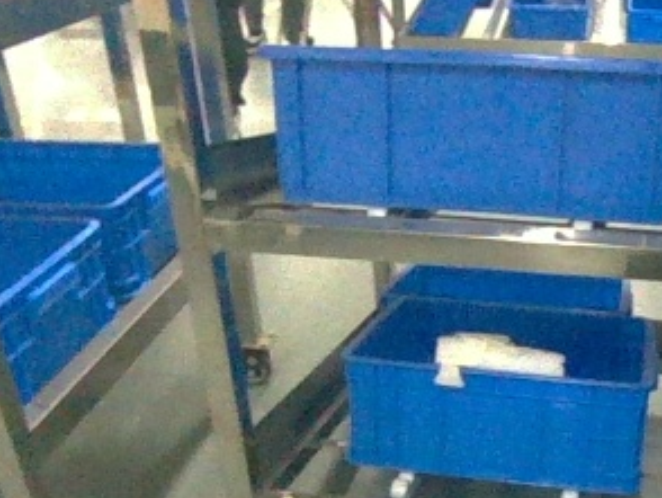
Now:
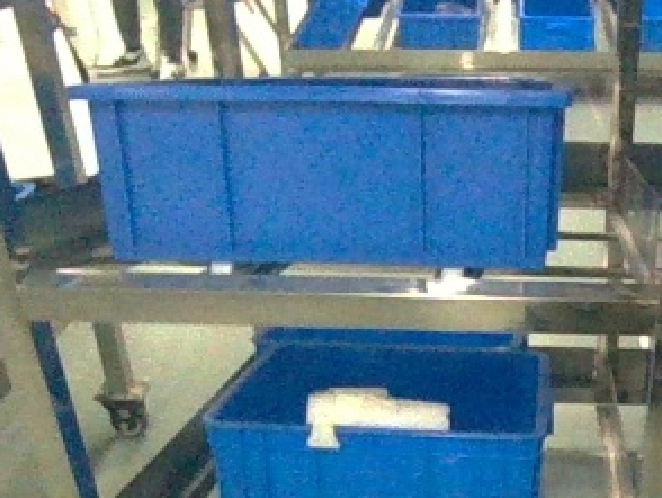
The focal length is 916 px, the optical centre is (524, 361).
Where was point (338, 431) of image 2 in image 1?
[464, 371]
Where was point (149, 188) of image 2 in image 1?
[320, 138]
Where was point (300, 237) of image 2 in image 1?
[449, 187]
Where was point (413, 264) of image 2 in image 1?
[548, 215]
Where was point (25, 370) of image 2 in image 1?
[205, 295]
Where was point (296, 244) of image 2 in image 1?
[444, 193]
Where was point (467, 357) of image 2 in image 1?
[578, 317]
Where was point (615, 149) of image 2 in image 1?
out of view
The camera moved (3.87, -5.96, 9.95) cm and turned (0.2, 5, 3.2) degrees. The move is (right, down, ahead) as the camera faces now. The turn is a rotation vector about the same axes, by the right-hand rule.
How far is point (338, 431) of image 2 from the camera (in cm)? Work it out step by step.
In image 1: (464, 371)
Lens distortion: small
Corrected for the turn = (464, 371) rotated by (-0.2, -5, -3.2) degrees = (384, 380)
Disparity in y = 380 - 431 = -51 px
Pixels from centre = 380 - 361 = 19 px
Depth = (focal length * move down - pixels from centre * move ahead) / disparity = (916 * (-5.96) - 19 * 9.95) / (-51) = (-5459.36 - 189.05) / (-51) = -5648.41 / (-51) = 110.8 cm
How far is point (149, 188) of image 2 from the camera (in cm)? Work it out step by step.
In image 1: (320, 138)
Lens distortion: small
Corrected for the turn = (320, 138) rotated by (-0.2, -5, -3.2) degrees = (222, 150)
Disparity in x = 222 - 149 = 73 px
Pixels from centre = 222 - 524 = -302 px
Depth = (focal length * move right - pixels from centre * move ahead) / disparity = (916 * 3.87 - (-302) * 9.95) / 73 = (3544.92 - (-3004.9)) / 73 = 6549.82 / 73 = 89.7 cm
